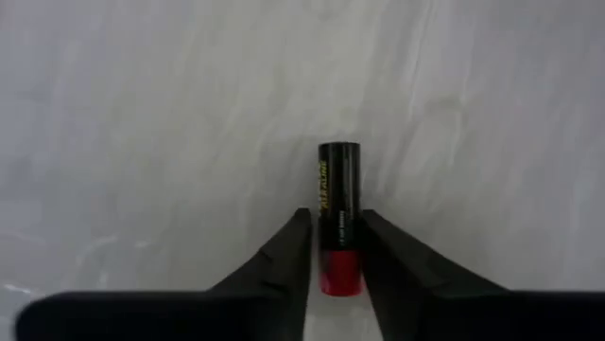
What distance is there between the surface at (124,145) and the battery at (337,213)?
Approximately 7.3 cm.

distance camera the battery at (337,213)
It's roughly 9.2 cm from the lens.

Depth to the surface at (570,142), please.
About 10.1 cm from the camera.

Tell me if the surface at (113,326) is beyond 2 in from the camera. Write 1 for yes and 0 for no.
0

